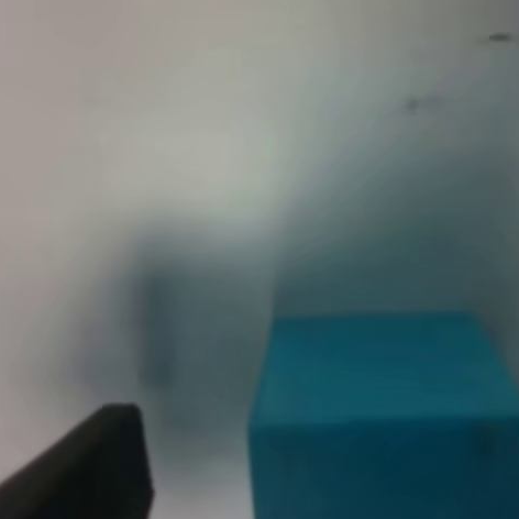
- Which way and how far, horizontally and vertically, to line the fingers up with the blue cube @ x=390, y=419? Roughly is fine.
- Correction is 2 mm right and 17 mm up.
